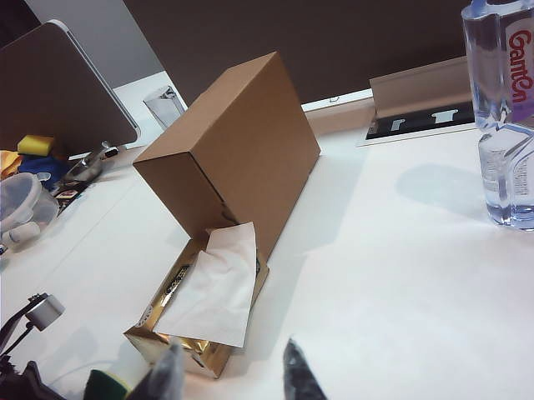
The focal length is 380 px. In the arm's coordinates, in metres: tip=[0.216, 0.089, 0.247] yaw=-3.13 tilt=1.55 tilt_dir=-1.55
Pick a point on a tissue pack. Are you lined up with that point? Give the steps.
Tissue pack: pixel (201, 309)
Where the gripper would land if it went straight down: below the picture
Error right in the picture ≈ -0.137 m
Error up in the picture ≈ 0.189 m
Picture right, in the arm's axes = (cos(yaw), sin(yaw)) = (cos(-3.13), sin(-3.13)) = (-1.000, -0.012)
Picture up, in the arm's axes = (-sin(yaw), cos(yaw)) = (0.012, -1.000)
Move = error right × picture right + error up × picture up = -0.137 × (-1.000, -0.012) + 0.189 × (0.012, -1.000) = (0.139, -0.187) m
Target = tip + move = (0.216, 0.089) + (0.139, -0.187) = (0.355, -0.098) m
Length of the move = √(0.139² + (-0.187)²) = 0.233 m
Lined up (within 0.02 m)? 0.233 ≥ 0.02, so no
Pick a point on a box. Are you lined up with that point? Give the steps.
Box: pixel (234, 159)
Where the gripper would land if it went straight down: below the picture
Error right in the picture ≈ -0.077 m
Error up in the picture ≈ 0.315 m
Picture right, in the arm's axes = (cos(yaw), sin(yaw)) = (cos(-3.13), sin(-3.13)) = (-1.000, -0.012)
Picture up, in the arm's axes = (-sin(yaw), cos(yaw)) = (0.012, -1.000)
Move = error right × picture right + error up × picture up = -0.077 × (-1.000, -0.012) + 0.315 × (0.012, -1.000) = (0.081, -0.314) m
Target = tip + move = (0.216, 0.089) + (0.081, -0.314) = (0.297, -0.225) m
Length of the move = √(0.081² + (-0.314)²) = 0.324 m
Lined up (within 0.02 m)? 0.324 ≥ 0.02, so no
